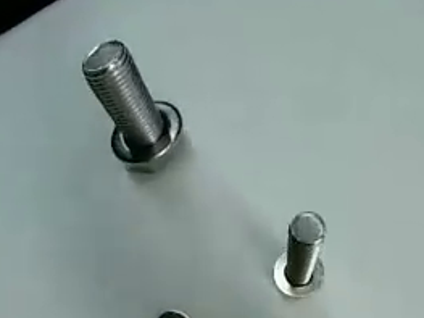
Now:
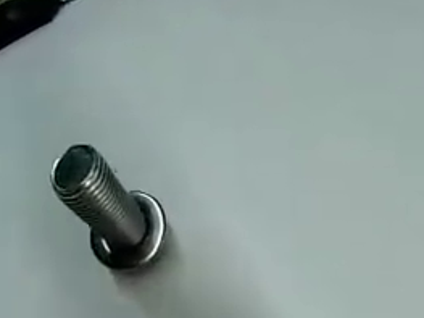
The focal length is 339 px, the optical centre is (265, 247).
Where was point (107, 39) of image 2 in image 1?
[119, 3]
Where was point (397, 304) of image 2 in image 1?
[406, 192]
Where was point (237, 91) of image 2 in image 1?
[243, 29]
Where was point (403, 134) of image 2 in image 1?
[399, 55]
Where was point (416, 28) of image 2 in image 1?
out of view
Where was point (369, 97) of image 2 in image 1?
[365, 28]
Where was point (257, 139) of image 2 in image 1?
[263, 63]
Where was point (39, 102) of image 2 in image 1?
[58, 59]
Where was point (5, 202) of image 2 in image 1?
[27, 141]
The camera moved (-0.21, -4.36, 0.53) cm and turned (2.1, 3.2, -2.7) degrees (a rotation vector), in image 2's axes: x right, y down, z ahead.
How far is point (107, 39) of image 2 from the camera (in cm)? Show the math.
Match in image 1: (119, 3)
Lens distortion: too large to triangulate
Depth ≈ 21.3 cm
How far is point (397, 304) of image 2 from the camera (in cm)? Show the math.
Match in image 1: (406, 192)
Lens distortion: too large to triangulate
Depth ≈ 14.6 cm
